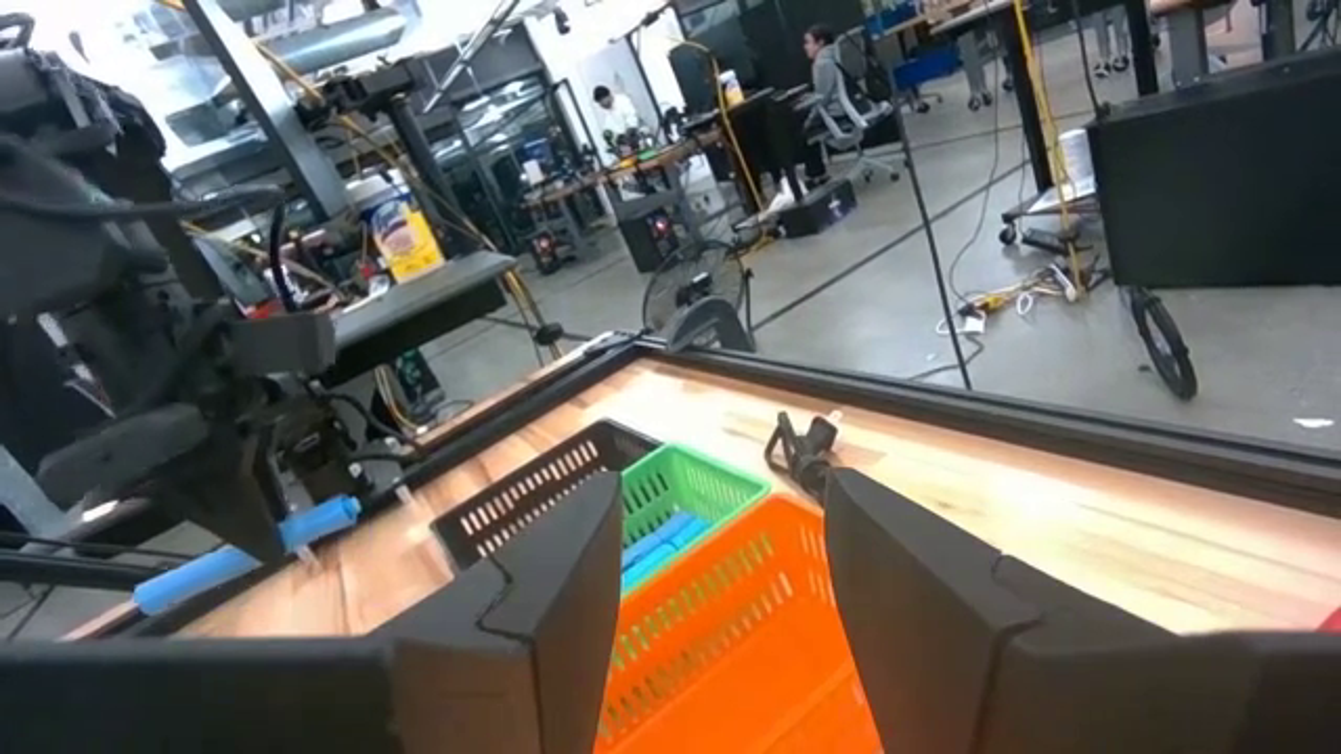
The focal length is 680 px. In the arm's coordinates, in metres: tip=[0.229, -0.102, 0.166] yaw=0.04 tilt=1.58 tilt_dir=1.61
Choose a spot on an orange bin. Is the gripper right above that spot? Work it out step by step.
Orange bin: at (734, 681)
Where the gripper would land: below the image
Error right in the image ≈ -0.047 m
Error up in the image ≈ 0.152 m
Image right, in the arm's axes = (cos(yaw), sin(yaw)) = (cos(0.04), sin(0.04)) = (0.999, 0.040)
Image up, in the arm's axes = (-sin(yaw), cos(yaw)) = (-0.040, 0.999)
Move = error right × image right + error up × image up = -0.047 × (0.999, 0.040) + 0.152 × (-0.040, 0.999) = (-0.053, 0.150) m
Goal = tip + move = (0.229, -0.102) + (-0.053, 0.150) = (0.176, 0.048) m
Distance to move = √((-0.053)² + 0.150²) = 0.159 m
Lined up (within 0.02 m)? 0.159 ≥ 0.02, so no
